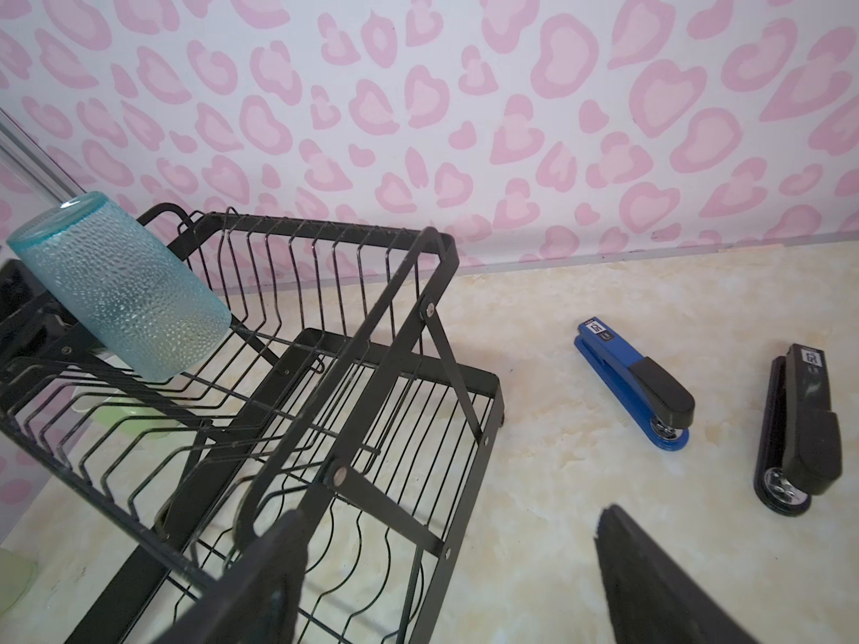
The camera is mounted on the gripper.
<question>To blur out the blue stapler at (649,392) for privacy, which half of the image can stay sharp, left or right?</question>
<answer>left</answer>
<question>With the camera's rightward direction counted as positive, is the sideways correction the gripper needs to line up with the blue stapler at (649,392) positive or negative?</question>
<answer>positive</answer>
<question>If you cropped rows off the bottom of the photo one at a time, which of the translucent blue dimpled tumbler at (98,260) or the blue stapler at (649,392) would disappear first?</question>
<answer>the blue stapler</answer>
